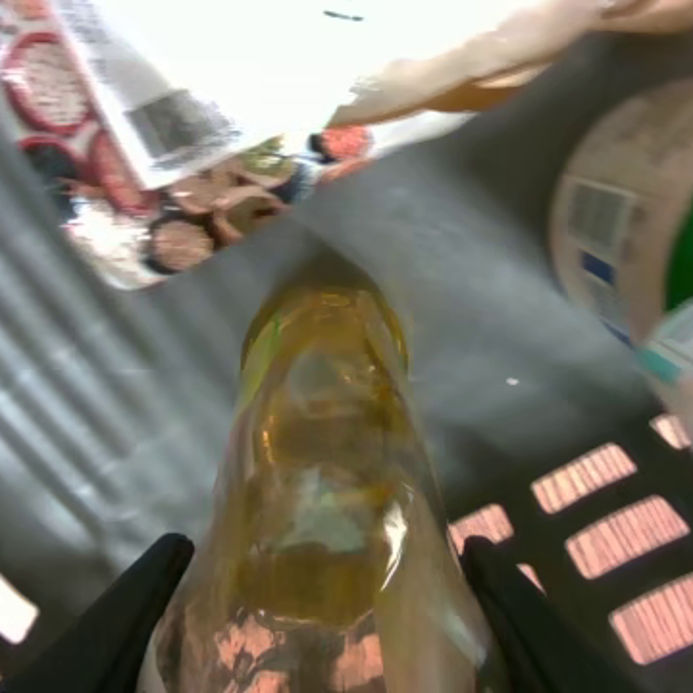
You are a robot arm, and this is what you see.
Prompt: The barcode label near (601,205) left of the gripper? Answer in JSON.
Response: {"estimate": false}

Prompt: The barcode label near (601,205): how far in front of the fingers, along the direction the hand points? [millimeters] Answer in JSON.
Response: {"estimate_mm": 64}

